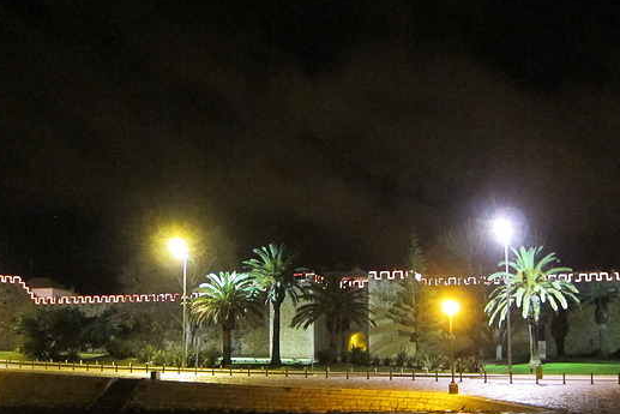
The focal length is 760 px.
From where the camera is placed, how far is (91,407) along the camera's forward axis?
2742 cm

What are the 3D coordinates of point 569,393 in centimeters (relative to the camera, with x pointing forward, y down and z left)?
(2355, 588, -819)

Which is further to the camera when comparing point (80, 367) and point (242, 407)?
point (80, 367)

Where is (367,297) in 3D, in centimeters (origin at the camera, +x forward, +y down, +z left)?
(4710, 563, -360)

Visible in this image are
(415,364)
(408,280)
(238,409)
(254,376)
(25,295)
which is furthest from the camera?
(25,295)

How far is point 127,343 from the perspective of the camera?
4961cm

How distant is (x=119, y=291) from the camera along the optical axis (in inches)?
2631

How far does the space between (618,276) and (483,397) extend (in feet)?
112

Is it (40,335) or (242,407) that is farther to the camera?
(40,335)

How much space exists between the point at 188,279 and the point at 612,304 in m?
30.7

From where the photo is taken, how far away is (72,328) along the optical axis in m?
44.1

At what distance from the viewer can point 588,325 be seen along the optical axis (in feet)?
167

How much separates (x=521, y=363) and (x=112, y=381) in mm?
26854

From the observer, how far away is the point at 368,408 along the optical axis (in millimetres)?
22693

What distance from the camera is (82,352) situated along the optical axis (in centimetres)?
5014

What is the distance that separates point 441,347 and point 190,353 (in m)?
15.6

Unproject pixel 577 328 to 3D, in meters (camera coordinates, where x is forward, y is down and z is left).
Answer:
(51.18, 8.30, -18.31)

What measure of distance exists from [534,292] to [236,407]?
21.0 metres

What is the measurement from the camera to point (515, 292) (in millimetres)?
40691

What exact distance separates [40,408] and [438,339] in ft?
84.4

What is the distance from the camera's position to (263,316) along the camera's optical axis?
159ft

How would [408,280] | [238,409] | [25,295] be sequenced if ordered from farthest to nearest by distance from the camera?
[25,295] → [408,280] → [238,409]

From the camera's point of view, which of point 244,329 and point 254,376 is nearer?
point 254,376
